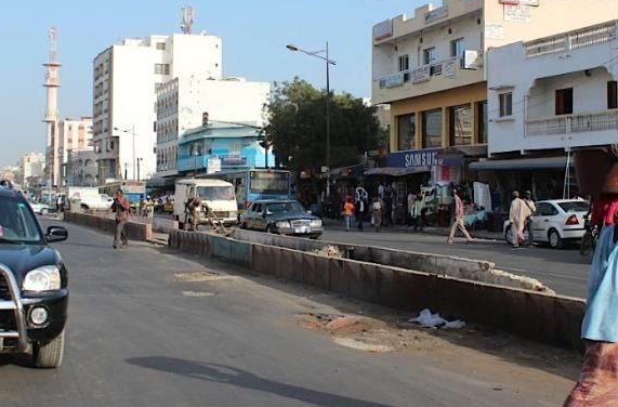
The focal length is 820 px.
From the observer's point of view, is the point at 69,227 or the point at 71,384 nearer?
the point at 71,384

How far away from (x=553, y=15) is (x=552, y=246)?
2037cm

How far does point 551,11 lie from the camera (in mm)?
43309

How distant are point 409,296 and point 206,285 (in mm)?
5297

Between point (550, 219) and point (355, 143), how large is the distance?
3164cm

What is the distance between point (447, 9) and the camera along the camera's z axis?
1737 inches

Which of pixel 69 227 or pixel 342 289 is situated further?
pixel 69 227

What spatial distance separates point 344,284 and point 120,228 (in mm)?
13332

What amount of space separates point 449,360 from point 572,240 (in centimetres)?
1873

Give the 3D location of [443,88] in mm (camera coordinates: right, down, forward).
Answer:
(7240, -6237, 44454)

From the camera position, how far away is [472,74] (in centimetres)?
4198

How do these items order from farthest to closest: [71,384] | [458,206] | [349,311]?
[458,206]
[349,311]
[71,384]

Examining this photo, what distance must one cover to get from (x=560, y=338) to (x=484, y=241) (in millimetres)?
21840

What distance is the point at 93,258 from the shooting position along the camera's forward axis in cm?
2230

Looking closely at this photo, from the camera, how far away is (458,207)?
29.6 metres

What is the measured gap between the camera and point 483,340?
1011 cm

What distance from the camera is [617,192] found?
5471 mm

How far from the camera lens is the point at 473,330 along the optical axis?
10611mm

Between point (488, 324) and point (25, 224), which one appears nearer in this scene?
point (25, 224)

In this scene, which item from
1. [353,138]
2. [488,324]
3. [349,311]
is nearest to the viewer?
[488,324]

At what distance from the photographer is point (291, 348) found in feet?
30.9

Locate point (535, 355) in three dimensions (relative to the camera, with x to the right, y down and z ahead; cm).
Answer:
(247, 166, 918)

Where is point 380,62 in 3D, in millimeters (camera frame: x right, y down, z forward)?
(4495, -8907, 51598)
